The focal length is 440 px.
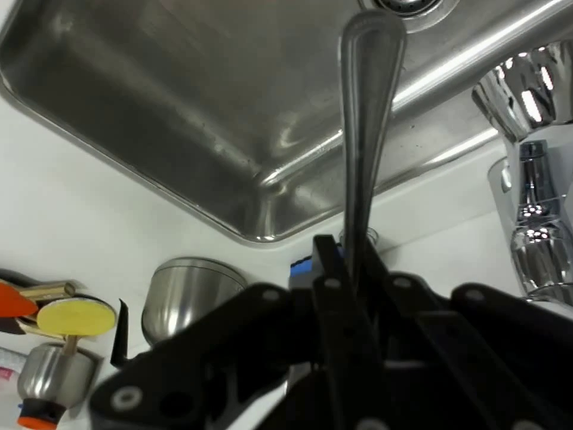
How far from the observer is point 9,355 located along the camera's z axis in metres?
1.02

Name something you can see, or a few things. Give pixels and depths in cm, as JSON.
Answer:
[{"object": "sink", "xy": [162, 119], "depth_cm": 61.4}, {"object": "spoon", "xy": [368, 101], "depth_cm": 15.0}]

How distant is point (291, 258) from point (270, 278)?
0.255ft

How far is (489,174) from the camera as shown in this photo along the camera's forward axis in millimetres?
498

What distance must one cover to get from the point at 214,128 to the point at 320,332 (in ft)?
1.91

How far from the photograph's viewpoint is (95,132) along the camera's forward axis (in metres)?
0.53

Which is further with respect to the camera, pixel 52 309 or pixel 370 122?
pixel 52 309

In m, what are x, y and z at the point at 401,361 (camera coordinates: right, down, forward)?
(0.026, 0.034, 0.103)

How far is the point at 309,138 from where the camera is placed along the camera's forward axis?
25.92 inches

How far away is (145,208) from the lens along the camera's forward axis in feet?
1.99

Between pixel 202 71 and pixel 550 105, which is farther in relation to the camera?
pixel 202 71

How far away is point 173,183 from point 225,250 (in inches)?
5.68

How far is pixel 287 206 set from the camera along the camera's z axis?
0.66 meters

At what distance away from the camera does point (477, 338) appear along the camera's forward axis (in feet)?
0.32

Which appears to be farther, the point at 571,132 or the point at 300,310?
the point at 571,132

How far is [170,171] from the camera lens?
1.932ft

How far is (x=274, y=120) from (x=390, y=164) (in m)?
0.18

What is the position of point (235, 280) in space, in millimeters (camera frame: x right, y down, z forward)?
(-86, 110, 731)
